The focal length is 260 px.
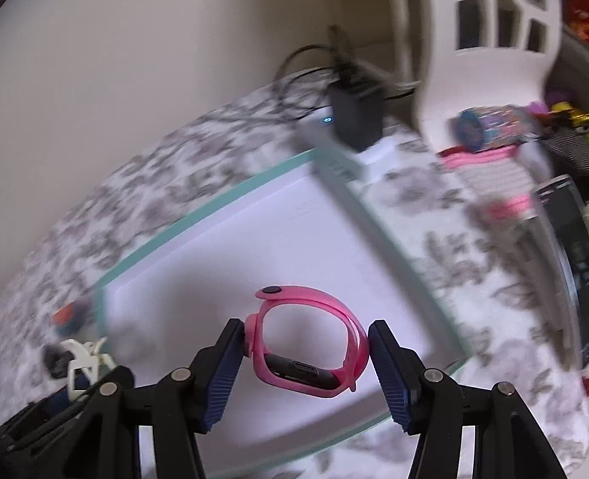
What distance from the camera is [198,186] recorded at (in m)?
0.317

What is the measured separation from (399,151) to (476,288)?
17.1 cm

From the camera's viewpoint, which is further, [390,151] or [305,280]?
[390,151]

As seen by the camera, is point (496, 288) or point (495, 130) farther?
point (495, 130)

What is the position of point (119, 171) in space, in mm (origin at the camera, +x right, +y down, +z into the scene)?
(-350, -141, 428)

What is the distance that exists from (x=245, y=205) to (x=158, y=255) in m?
0.112

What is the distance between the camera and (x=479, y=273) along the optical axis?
17.9 cm

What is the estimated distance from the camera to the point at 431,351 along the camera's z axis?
6.28 inches

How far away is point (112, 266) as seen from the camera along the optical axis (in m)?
0.291

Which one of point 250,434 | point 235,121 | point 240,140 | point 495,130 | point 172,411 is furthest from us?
point 235,121

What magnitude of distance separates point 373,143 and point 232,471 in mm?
320

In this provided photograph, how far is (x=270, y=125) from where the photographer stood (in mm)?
347

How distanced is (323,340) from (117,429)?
0.160 m

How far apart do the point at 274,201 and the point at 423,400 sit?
0.758 ft

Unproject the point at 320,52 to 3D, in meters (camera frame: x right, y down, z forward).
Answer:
(0.049, -0.395, 0.447)

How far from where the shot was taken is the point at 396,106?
0.328 meters

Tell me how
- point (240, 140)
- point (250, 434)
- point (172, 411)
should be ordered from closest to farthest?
point (172, 411) → point (250, 434) → point (240, 140)

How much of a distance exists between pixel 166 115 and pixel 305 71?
282mm

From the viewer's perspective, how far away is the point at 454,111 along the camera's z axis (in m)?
0.263

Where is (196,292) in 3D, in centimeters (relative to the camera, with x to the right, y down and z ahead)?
(-9.5, 5.0, 23.6)

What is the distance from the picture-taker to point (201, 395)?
0.066 metres

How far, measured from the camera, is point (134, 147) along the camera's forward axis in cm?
44.2
